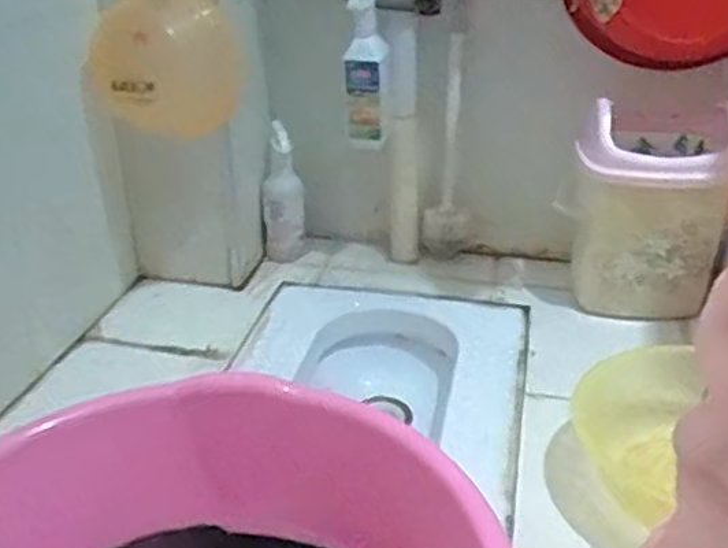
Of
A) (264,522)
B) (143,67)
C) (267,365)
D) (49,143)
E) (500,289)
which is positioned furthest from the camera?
(500,289)

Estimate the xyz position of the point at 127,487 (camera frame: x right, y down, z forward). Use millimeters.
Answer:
(-216, 195, 724)

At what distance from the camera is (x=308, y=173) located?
132.1 centimetres

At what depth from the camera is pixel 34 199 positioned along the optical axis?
3.865 ft

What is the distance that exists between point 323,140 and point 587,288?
51.9 cm

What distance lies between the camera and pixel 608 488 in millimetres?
925

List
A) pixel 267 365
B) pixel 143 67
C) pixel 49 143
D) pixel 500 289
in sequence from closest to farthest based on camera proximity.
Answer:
pixel 143 67 < pixel 49 143 < pixel 267 365 < pixel 500 289

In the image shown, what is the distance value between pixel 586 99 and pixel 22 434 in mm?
1033

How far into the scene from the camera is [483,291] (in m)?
1.340

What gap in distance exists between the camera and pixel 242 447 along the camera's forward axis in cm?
75.2

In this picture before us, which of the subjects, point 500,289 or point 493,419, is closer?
point 493,419

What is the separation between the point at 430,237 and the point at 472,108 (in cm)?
22.5

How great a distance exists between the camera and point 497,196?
1.361m

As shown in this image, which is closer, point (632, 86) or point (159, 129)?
point (159, 129)

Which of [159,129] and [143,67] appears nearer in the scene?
[143,67]

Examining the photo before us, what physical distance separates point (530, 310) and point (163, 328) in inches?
22.54

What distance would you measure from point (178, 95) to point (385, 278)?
0.487 metres

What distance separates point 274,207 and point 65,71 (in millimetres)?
464

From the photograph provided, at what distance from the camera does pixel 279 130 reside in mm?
1229

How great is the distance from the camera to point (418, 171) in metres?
1.286

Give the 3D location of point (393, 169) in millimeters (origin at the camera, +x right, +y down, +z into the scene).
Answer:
(47, -168, 1267)

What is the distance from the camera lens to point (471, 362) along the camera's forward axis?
3.794 ft

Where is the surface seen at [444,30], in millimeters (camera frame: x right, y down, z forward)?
(118, -358, 1169)
